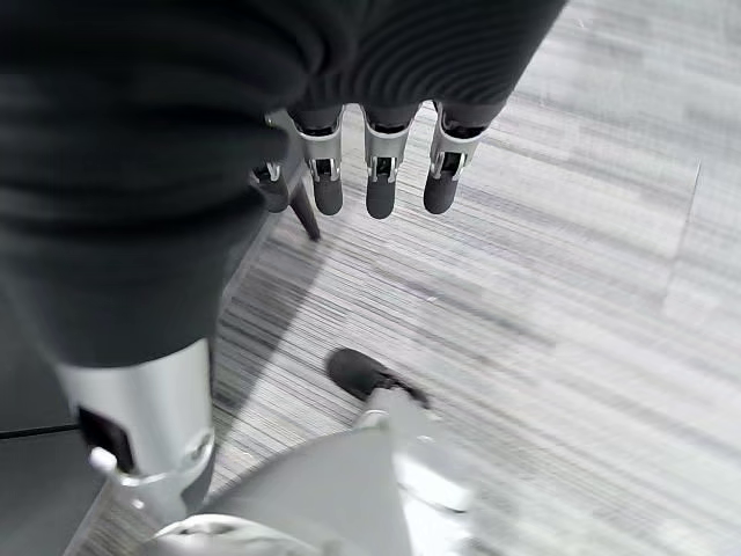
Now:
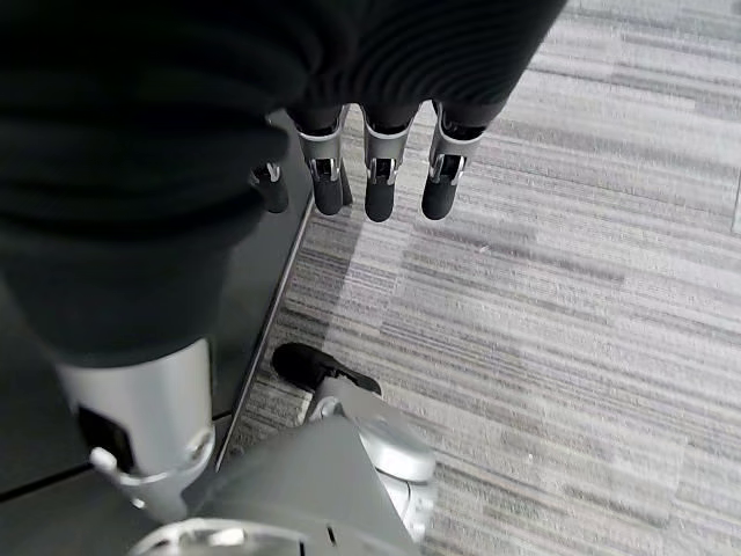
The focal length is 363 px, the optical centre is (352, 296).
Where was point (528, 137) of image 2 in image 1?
[486, 204]
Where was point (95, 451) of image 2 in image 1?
on the gripper
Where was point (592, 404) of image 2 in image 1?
[514, 462]
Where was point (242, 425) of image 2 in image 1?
hidden
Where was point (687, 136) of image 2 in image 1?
[627, 223]
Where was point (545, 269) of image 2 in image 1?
[486, 326]
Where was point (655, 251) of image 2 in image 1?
[588, 324]
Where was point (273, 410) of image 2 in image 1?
hidden
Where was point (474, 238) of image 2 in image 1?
[425, 287]
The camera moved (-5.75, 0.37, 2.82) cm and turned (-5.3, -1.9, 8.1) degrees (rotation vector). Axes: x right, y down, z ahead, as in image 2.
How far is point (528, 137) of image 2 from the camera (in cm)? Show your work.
Same point in image 1: (486, 204)
Lens distortion: small
Without the rotation = (486, 204) rotated by (5.3, 1.9, -8.1) degrees = (487, 146)
Parallax in x = 487 - 528 = -41 px
Pixels from centre = 487 - 352 = 135 px
Depth = (focal length * move right - pixels from centre * move ahead) / parallax = (363 * (-5.75) - 135 * 2.82) / (-41) = (-2087.25 - 380.7) / (-41) = -2467.95 / (-41) = 60.2 cm
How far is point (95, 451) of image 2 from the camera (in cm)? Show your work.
Same point in image 1: it moves with the camera, so can't triangulate
Depth by eye: about 8.8 cm
